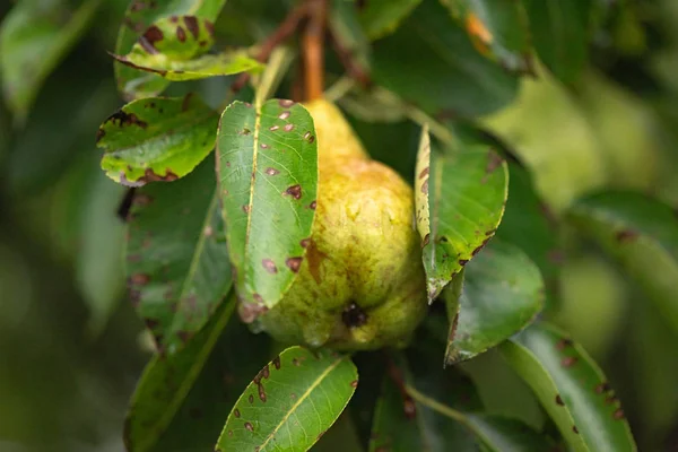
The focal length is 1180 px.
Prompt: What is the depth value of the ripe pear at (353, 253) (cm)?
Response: 40.8 cm

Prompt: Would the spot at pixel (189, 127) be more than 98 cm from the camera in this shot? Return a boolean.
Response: false

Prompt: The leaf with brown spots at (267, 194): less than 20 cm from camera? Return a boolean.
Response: false

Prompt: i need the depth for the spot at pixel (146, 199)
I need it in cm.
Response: 44.8 cm

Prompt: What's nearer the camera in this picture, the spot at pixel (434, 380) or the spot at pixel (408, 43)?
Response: the spot at pixel (434, 380)

